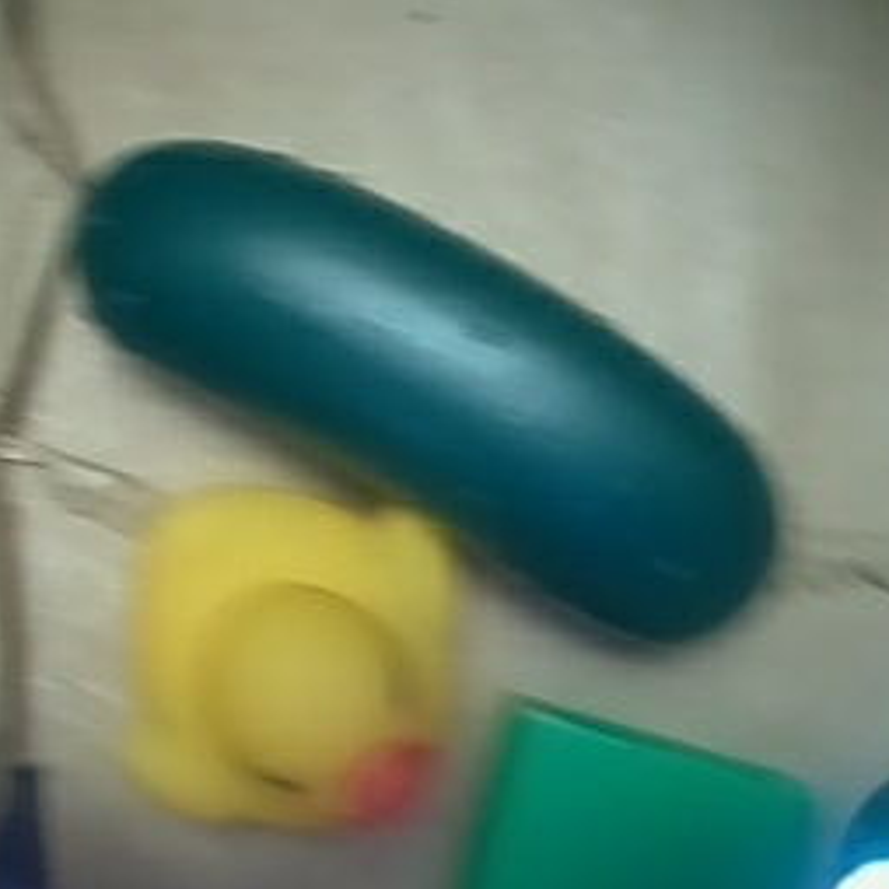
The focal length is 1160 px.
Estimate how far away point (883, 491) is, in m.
0.12
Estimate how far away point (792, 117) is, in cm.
11.9
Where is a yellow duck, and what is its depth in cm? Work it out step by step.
Location: (292, 621)
Opposite edges: (282, 822), (302, 494)
Size in pixels = √((302 − 282)² + (822 − 494)²) = 329 px
Physical size ≈ 3.0 cm
Distance = focal length × physical size ÷ size in pixels = 1160 × 3.0 ÷ 329 = 10.6 cm
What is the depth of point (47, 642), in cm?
12.0
